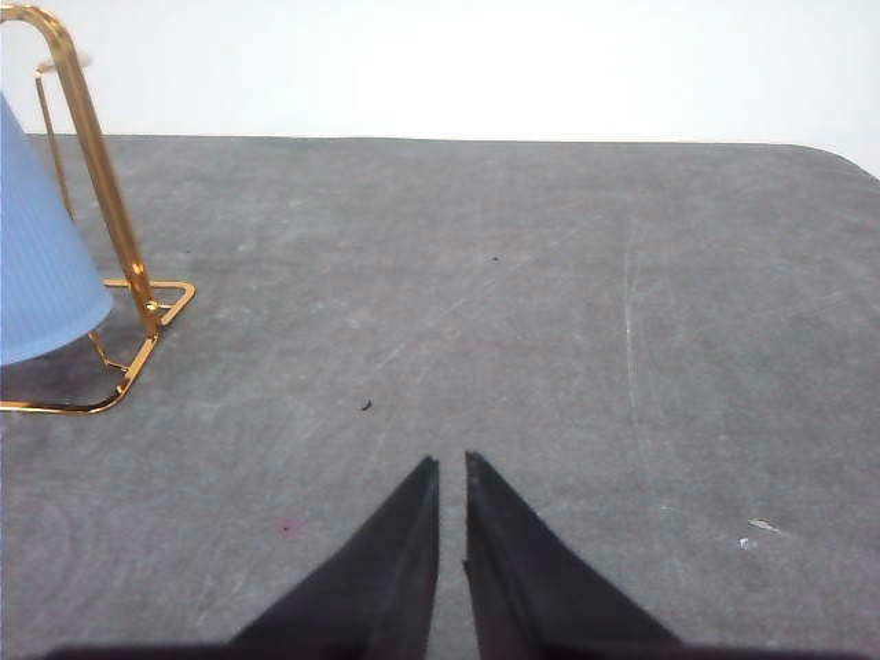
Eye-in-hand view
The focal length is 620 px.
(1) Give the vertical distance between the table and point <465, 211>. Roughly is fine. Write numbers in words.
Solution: Zero centimetres.
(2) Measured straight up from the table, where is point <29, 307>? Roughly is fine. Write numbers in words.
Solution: Six centimetres.
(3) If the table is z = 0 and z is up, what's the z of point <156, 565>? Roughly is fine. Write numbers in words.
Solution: Zero centimetres.
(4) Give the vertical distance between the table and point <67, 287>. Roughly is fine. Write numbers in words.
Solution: Six centimetres.
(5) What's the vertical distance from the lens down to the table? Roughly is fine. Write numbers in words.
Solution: Twenty-one centimetres.
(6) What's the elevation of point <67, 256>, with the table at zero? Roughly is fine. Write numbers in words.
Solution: Seven centimetres.
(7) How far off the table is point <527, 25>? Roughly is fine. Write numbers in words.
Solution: Eleven centimetres.
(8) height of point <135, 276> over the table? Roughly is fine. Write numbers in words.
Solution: Four centimetres.
